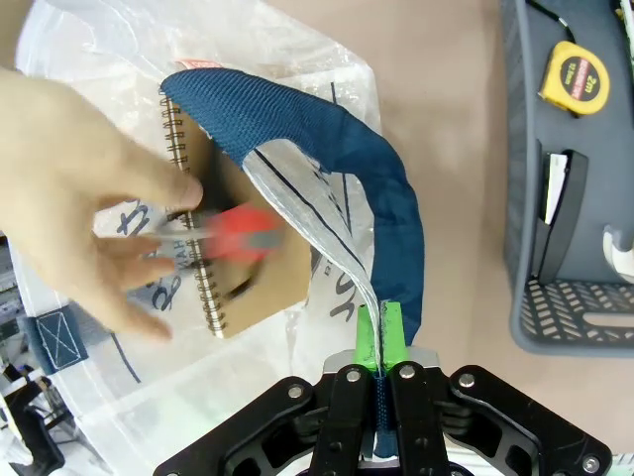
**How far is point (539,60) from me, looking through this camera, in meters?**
0.268 meters, roughly.

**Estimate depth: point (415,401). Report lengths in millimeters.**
Point (415,401) sits about 85 millimeters away.

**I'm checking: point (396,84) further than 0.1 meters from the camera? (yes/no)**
yes

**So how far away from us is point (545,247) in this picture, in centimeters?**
29.9 centimeters, roughly.

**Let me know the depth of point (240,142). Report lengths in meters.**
That's 0.122 meters.

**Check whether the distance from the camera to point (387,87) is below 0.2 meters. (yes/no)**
no

